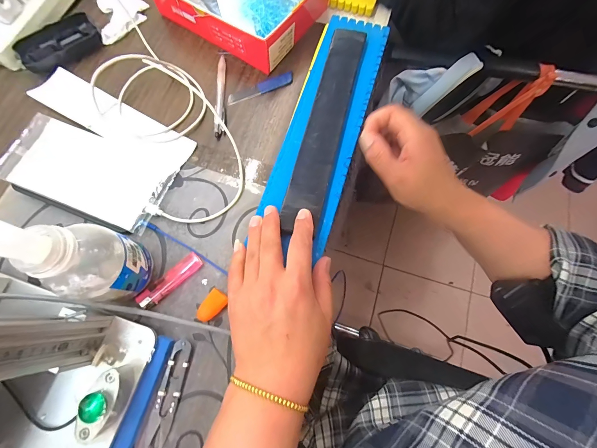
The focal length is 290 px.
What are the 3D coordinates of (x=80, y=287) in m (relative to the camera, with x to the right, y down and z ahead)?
(-0.186, 0.054, 0.246)

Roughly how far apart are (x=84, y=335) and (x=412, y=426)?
0.293 metres

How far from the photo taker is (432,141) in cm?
28.8

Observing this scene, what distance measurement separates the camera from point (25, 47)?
0.397 meters

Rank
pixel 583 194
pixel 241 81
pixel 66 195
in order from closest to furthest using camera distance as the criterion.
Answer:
pixel 66 195 < pixel 241 81 < pixel 583 194

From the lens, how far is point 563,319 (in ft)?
0.919

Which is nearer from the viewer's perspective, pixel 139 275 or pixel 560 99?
pixel 139 275

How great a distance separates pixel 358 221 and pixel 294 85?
2.196ft

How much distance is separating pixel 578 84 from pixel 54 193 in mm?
759

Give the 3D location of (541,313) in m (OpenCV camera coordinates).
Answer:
(0.239, 0.088, 0.284)

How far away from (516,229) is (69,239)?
0.407 metres

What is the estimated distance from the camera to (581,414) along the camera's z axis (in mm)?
163

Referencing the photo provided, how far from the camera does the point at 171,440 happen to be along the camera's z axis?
0.289m

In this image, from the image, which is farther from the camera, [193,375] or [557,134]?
[557,134]

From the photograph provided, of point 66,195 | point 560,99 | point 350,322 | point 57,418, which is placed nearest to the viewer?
point 57,418

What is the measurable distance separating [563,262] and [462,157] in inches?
14.53

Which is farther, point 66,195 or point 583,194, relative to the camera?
point 583,194

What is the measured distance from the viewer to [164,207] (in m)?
0.358

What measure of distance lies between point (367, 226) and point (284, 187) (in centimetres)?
76.1

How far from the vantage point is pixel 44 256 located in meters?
0.210

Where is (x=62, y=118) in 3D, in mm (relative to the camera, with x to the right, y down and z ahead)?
(-314, -140, 384)

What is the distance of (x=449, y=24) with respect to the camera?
0.428 meters

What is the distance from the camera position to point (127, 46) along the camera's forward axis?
43.2 centimetres
